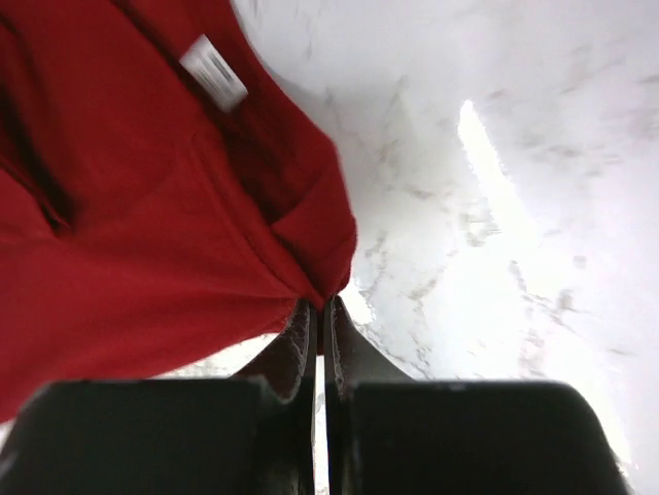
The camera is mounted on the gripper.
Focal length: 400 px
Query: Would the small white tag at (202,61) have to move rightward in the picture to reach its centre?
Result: Yes
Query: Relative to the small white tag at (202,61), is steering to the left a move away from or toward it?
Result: Toward
